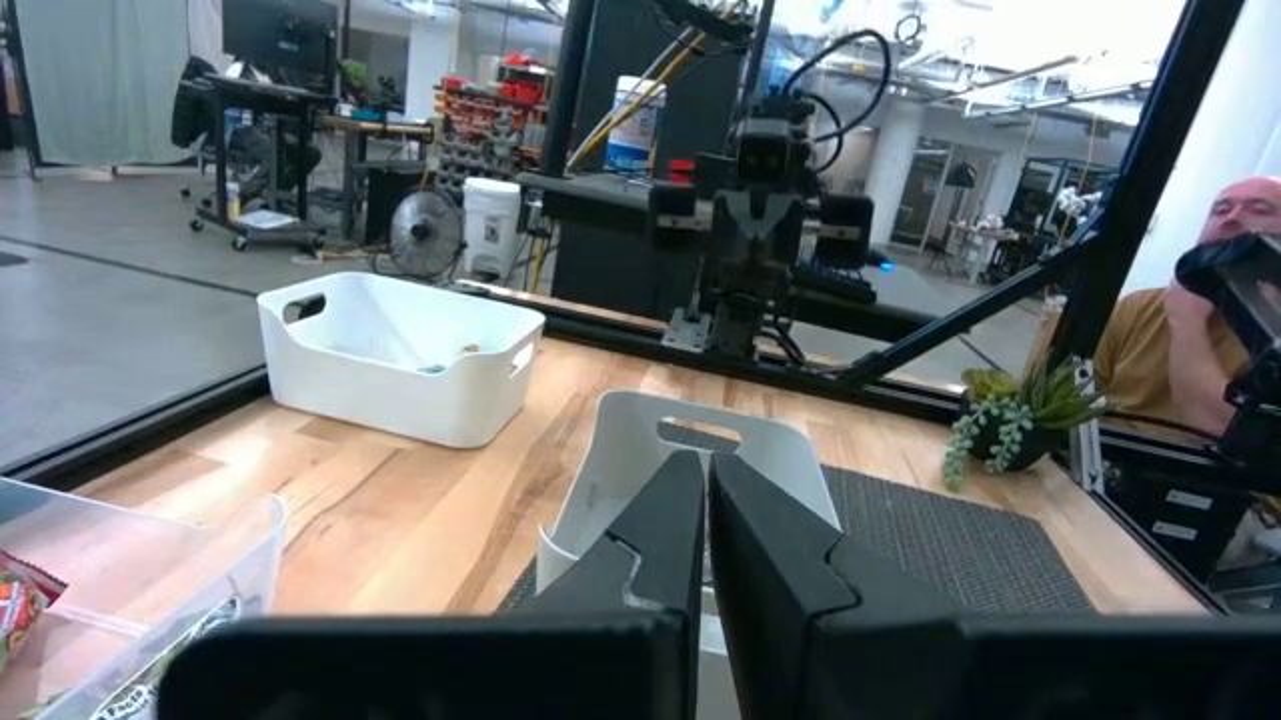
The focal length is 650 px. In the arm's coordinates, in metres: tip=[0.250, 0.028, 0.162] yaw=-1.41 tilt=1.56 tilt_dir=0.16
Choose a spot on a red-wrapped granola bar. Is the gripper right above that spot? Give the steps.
Red-wrapped granola bar: at (33, 589)
Where the gripper would land: below the image
Offset right in the image ~ -0.255 m
Offset up in the image ~ 0.137 m
Image right, in the arm's axes = (cos(yaw), sin(yaw)) = (cos(-1.41), sin(-1.41)) = (0.160, -0.987)
Image up, in the arm's axes = (-sin(yaw), cos(yaw)) = (0.987, 0.160)
Move = offset right * image right + offset up * image up = -0.255 * (0.160, -0.987) + 0.137 * (0.987, 0.160) = (0.094, 0.274) m
Target = tip + move = (0.250, 0.028) + (0.094, 0.274) = (0.344, 0.302) m
Distance to move = sqrt(0.094**2 + 0.274**2) = 0.290 m
Lined up (within 0.02 m)? 0.290 >= 0.02, so no
